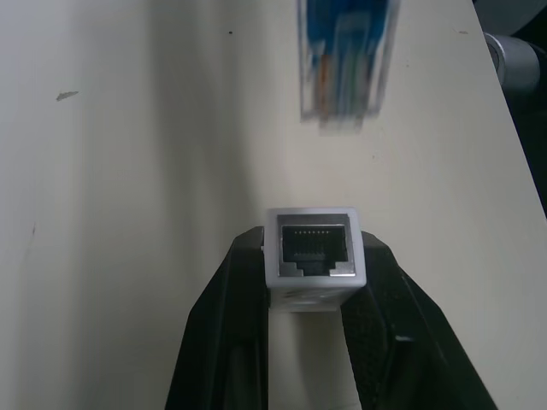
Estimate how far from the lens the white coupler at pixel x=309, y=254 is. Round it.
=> 0.07 m
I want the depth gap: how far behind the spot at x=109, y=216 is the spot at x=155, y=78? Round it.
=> 0.02 m
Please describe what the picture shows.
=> A black gripper holds a small, light-coloured block with a network-style socket facing the camera, while a blurry, clear plug with a blue part appears above it over a pale surface.
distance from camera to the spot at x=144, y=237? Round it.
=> 0.11 m
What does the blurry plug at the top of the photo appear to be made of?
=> Its outer casing appears to be made of clear plastic.
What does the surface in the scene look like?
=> It is a plain, pale surface with a few small dark marks.
